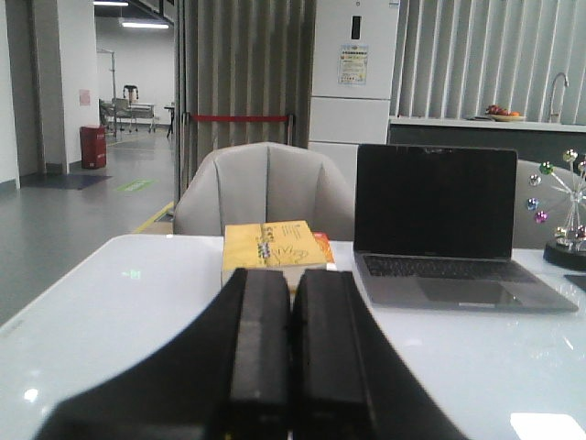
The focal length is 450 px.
how far away is pixel (x=137, y=401) from the camera in this shot
0.066 m.
What's nearer the camera in this picture, pixel (x=168, y=346) or pixel (x=465, y=258)?
Pixel (x=168, y=346).
Pixel (x=230, y=334) or pixel (x=372, y=261): which one is nearer the camera?
Pixel (x=230, y=334).
which is nearer, pixel (x=394, y=245) or pixel (x=516, y=334)
Pixel (x=516, y=334).
